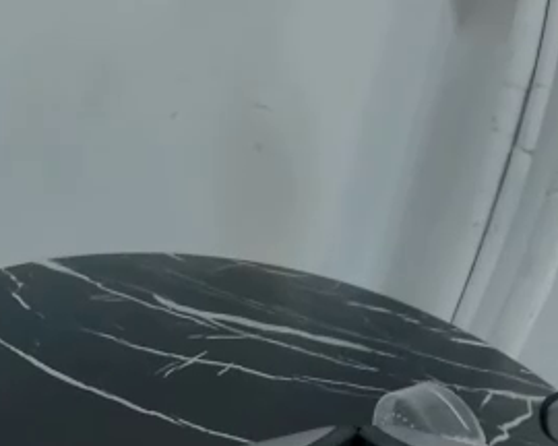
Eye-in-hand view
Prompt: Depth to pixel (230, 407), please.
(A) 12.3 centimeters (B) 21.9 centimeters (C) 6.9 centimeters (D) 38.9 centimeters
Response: (B)

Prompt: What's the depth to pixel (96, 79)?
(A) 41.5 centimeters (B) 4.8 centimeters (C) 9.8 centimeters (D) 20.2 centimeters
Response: (A)

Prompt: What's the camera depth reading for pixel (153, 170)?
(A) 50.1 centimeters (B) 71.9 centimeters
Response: (A)

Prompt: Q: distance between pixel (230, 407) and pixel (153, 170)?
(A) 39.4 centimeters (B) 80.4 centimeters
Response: (A)

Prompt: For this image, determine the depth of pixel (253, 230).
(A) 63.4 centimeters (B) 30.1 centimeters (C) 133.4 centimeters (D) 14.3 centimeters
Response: (A)

